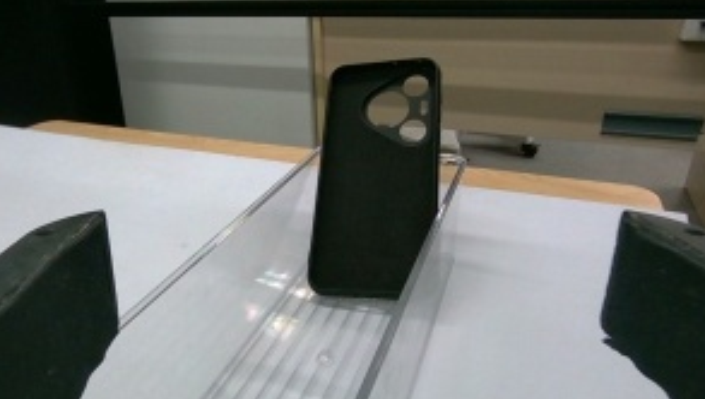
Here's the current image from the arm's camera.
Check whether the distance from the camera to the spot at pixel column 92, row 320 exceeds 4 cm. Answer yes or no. Yes.
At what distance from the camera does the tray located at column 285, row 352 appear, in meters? Approx. 0.279 m.
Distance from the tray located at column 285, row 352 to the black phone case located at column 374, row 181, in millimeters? Approx. 124 mm.
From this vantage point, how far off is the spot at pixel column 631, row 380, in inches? Approx. 10.4 in.
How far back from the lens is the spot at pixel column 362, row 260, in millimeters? Approx. 322 mm.
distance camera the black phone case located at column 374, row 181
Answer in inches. Approx. 13.5 in.
